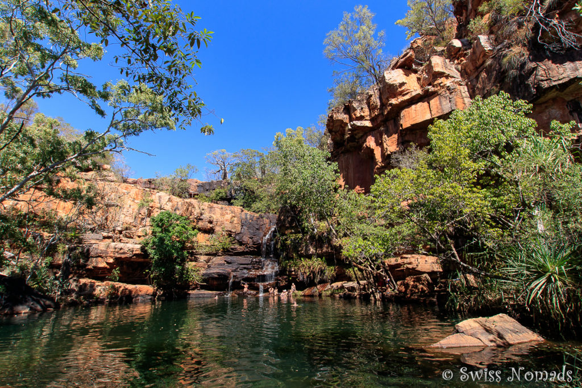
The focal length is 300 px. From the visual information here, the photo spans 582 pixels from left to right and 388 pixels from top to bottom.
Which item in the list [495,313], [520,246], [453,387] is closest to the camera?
[453,387]

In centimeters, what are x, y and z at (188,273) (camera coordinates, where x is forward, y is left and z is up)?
(2486, 860, -667)

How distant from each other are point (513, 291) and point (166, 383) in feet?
34.5

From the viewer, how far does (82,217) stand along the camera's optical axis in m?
24.9

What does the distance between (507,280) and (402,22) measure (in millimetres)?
30312

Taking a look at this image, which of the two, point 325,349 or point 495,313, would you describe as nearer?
point 325,349

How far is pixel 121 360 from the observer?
722 cm

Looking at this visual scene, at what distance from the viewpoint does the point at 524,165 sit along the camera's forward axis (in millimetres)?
11914

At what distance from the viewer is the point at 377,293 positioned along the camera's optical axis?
1886 centimetres

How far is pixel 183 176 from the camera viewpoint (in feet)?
142

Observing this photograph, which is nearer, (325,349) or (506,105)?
(325,349)

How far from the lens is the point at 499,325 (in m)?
8.20

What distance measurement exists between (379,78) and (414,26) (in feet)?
21.3

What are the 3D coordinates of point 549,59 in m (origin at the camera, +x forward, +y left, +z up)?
(17.14, -14.96, 7.78)

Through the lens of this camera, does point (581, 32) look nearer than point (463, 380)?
No

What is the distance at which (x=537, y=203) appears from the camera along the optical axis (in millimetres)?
11336

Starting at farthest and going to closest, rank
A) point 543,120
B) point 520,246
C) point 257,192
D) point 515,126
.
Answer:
point 257,192 → point 543,120 → point 515,126 → point 520,246

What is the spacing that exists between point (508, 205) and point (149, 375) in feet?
44.7

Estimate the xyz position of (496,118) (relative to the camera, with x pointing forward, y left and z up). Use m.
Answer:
(14.32, -9.92, 3.65)

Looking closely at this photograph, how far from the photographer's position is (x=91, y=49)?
14188 mm

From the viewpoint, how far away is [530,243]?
9.14 m

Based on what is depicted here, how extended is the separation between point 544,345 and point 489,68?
20.0 meters

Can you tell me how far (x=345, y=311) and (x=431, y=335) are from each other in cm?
597
